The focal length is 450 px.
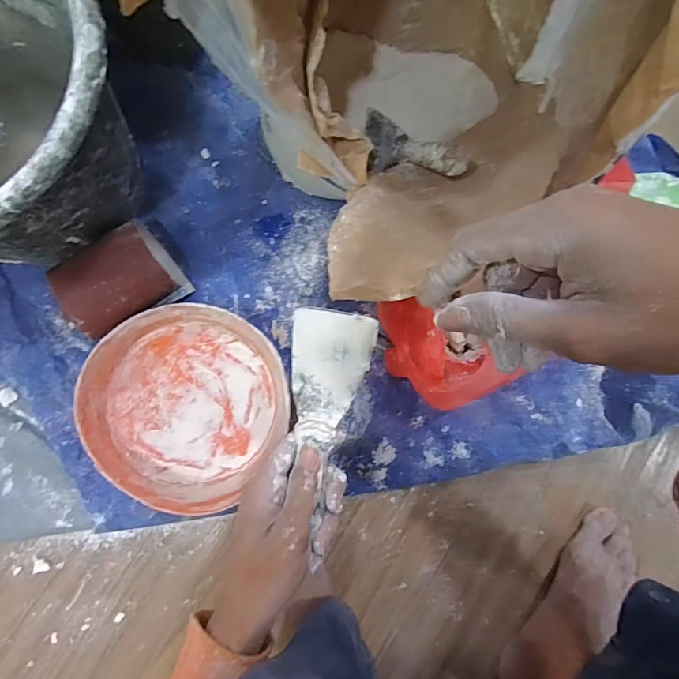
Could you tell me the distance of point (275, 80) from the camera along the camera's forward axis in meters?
0.31

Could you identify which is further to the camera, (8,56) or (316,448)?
(8,56)

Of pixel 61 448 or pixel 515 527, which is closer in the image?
pixel 61 448

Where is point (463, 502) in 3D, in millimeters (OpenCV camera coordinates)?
(149, 196, 543)

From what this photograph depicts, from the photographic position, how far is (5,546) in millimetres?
485

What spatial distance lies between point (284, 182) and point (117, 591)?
49.8cm

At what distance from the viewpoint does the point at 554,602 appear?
0.49 meters

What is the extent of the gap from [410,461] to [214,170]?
405mm

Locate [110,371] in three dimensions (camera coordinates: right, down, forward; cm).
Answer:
(-25.2, 3.5, 49.6)

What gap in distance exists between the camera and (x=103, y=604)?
1.611ft

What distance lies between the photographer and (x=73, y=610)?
1.599 feet

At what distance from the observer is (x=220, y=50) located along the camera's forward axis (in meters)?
0.33

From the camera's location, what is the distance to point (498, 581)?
532mm

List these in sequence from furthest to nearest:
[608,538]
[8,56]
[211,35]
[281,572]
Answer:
[608,538] → [8,56] → [211,35] → [281,572]

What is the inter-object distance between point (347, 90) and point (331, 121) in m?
0.22

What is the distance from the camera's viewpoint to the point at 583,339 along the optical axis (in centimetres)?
17.8

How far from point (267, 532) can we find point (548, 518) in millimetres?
399

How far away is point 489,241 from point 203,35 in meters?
0.28

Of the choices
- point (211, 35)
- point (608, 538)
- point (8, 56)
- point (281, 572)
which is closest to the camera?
point (281, 572)

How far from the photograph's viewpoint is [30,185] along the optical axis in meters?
0.30

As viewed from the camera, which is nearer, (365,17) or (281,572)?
(281,572)

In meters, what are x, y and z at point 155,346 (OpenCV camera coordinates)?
(-0.209, 0.008, 0.511)
